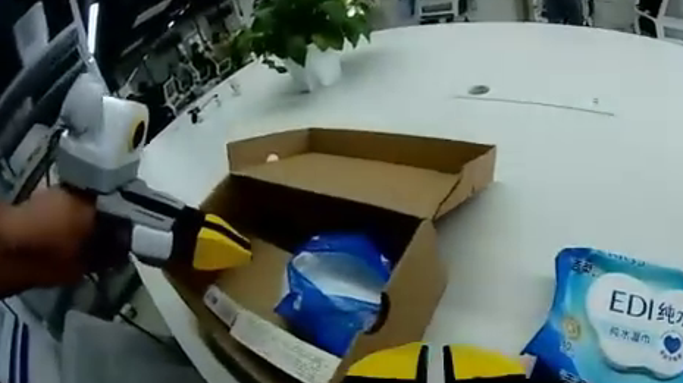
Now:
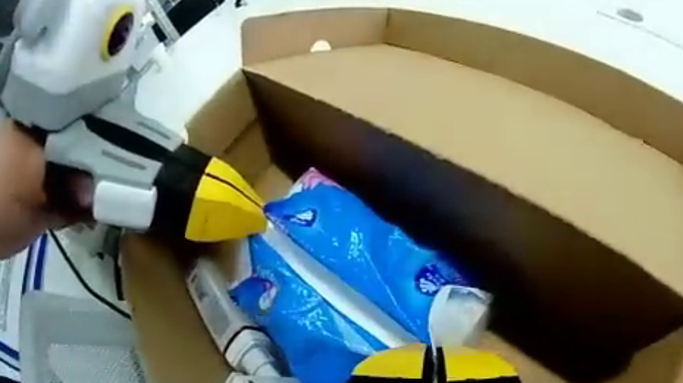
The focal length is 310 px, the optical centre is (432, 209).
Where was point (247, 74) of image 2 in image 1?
[234, 176]
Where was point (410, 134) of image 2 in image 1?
[315, 190]
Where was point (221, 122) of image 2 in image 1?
[220, 205]
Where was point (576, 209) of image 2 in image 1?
[373, 200]
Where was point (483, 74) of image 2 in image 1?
[367, 161]
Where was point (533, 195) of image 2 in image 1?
[356, 199]
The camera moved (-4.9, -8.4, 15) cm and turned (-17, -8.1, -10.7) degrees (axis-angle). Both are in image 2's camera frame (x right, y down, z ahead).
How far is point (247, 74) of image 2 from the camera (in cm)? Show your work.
In image 1: (234, 176)
Lens distortion: too large to triangulate
Depth ~ 18.0 cm
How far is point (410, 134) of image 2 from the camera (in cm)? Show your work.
In image 1: (315, 190)
Lens distortion: small
Corrected for the turn = (315, 190) rotated by (17, 8.1, 10.7) degrees = (371, 78)
Parallax in y = 78 - 134 = -56 px
Pixels from centre = 78 - 209 = -131 px
Depth = (focal length * move down - pixels from centre * move ahead) / parallax = (310 * (-8.4) - (-131) * 15) / (-56) = (-2604 - (-1965)) / (-56) = -639 / (-56) = 11.4 cm
